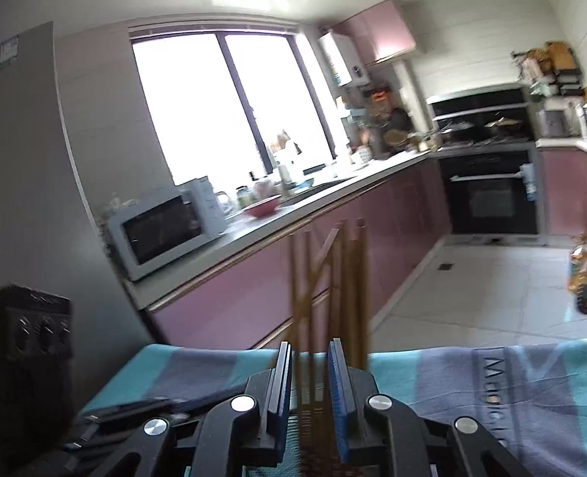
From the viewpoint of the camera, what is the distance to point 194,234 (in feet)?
3.252

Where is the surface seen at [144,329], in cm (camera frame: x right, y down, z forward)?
(-39.0, 22.2, 63.6)

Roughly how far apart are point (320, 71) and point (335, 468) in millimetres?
2530

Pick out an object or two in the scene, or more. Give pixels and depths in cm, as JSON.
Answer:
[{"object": "microwave", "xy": [166, 234], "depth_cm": 94.2}]

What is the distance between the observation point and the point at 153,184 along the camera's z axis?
129.0cm

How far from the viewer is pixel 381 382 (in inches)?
10.09

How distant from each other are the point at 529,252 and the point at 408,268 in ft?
3.154

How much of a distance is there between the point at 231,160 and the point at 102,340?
1.370 meters

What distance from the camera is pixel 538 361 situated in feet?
0.590

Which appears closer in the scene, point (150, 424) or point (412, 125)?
point (150, 424)

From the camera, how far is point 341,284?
0.509 ft

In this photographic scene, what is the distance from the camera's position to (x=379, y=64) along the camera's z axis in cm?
221.8

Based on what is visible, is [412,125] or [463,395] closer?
[463,395]

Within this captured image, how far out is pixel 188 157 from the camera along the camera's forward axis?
4.907ft

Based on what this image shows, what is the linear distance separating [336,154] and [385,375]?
2257 mm

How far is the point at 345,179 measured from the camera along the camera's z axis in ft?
5.715

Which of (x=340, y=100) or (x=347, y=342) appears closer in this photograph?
(x=347, y=342)

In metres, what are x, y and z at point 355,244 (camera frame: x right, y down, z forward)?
(0.035, 0.003, 0.161)
